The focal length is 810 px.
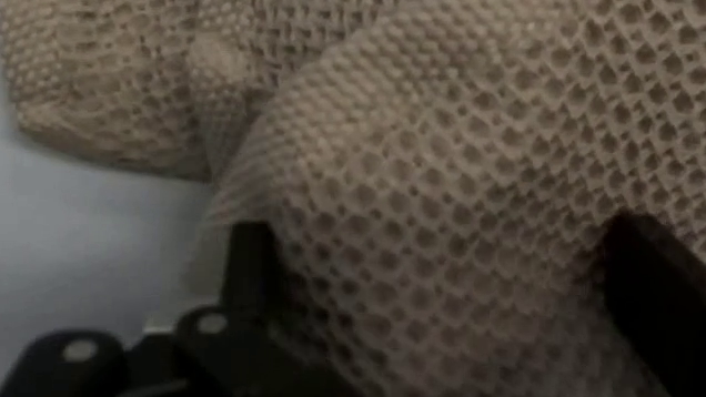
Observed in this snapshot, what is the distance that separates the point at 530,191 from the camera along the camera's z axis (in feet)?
0.479

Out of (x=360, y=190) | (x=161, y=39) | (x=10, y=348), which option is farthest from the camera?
(x=10, y=348)

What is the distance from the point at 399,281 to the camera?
0.143 meters

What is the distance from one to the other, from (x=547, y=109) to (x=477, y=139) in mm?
14

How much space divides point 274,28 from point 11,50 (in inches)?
2.58

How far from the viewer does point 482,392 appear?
0.153 metres

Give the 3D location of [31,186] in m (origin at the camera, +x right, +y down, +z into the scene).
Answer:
(-0.083, -0.003, 0.204)

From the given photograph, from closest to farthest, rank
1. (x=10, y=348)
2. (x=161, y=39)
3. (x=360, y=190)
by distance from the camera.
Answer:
1. (x=360, y=190)
2. (x=161, y=39)
3. (x=10, y=348)

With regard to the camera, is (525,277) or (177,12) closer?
(525,277)

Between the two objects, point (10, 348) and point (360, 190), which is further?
point (10, 348)

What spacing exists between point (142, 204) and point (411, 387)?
94 mm

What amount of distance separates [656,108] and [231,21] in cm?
8.9

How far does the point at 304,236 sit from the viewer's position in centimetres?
14.2

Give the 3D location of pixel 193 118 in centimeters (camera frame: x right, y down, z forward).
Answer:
(-3.7, -1.9, 18.6)

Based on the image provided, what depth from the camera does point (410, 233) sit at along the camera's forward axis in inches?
5.51

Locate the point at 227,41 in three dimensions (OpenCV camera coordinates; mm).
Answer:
(-28, -35, 177)

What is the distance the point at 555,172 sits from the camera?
0.147 meters

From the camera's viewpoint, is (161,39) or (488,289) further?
(161,39)

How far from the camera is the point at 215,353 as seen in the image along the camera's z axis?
104mm

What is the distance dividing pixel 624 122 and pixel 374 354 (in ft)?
0.201

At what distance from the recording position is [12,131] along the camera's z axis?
0.662ft

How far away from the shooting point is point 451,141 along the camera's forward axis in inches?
5.59

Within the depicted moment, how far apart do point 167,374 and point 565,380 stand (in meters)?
0.082
